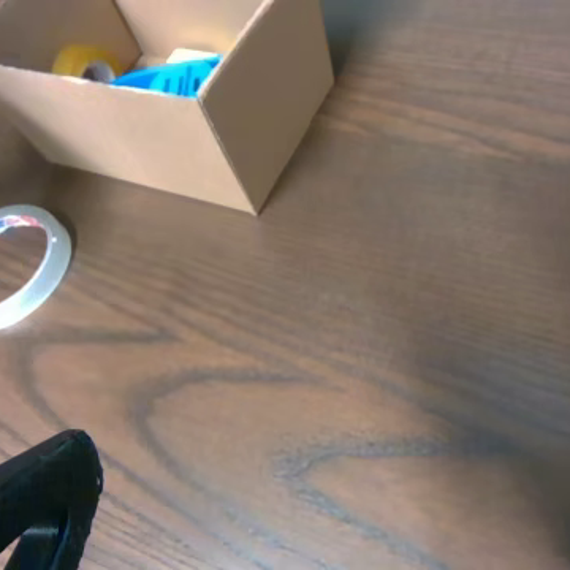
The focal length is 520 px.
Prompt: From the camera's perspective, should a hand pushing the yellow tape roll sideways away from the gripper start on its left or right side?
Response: right

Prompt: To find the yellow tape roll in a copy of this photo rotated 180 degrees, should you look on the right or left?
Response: right

